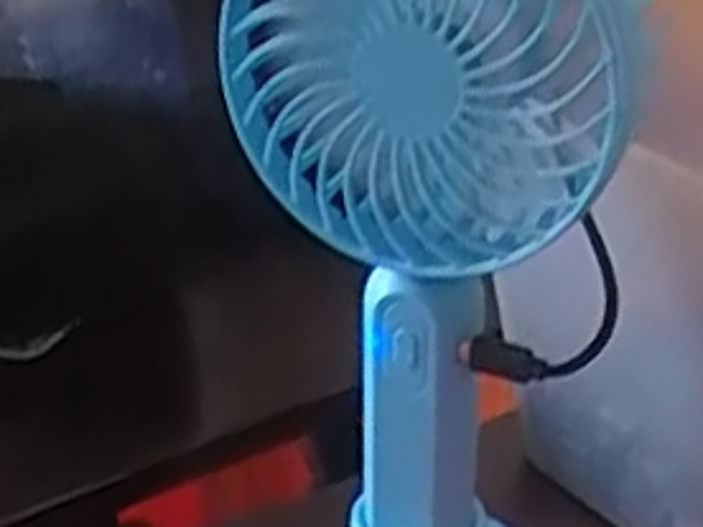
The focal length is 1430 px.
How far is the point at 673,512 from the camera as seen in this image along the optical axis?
43.9cm

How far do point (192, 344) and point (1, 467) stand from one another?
0.097 m

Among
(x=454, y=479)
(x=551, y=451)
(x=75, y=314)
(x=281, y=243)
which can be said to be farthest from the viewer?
(x=281, y=243)

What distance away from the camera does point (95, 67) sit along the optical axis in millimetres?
718

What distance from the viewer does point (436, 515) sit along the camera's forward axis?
40.4 cm

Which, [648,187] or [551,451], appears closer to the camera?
[648,187]

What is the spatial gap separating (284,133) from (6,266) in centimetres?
16.2

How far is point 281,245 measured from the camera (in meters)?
0.586

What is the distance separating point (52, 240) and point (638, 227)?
210 millimetres

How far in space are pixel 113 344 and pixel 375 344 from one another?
0.642 ft

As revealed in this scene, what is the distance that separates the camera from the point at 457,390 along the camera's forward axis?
38.7 cm

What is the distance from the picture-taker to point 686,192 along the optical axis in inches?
14.42

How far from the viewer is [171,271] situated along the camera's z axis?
0.546 m

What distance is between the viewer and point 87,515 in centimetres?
49.9

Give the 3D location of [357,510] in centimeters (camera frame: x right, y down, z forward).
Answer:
(0.2, 7.2, 41.8)

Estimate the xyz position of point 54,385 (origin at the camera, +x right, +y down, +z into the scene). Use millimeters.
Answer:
(-116, 48, 552)

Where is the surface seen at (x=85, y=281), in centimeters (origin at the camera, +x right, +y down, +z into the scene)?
(-9.6, 0.6, 51.3)

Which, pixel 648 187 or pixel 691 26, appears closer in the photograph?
pixel 648 187

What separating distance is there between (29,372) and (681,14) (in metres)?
0.272

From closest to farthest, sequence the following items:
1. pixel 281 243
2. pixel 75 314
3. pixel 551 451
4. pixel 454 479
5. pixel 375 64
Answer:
pixel 375 64, pixel 454 479, pixel 551 451, pixel 75 314, pixel 281 243

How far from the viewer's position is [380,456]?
402 millimetres

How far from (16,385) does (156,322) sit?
0.196 ft

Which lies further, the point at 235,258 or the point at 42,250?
the point at 235,258
